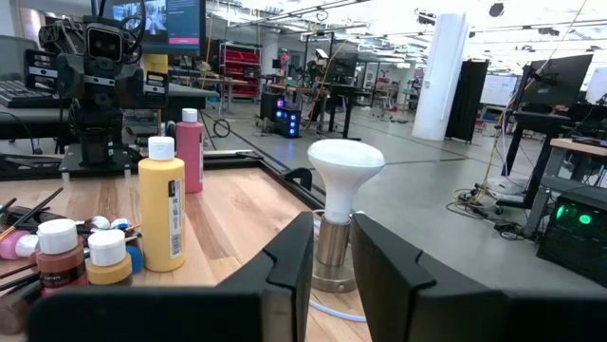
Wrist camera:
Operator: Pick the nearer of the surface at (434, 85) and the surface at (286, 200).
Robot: surface at (286, 200)
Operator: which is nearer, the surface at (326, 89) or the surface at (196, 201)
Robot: surface at (196, 201)
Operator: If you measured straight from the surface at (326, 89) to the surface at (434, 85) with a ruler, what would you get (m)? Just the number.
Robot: 2.33
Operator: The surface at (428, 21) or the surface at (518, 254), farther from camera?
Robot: surface at (428, 21)
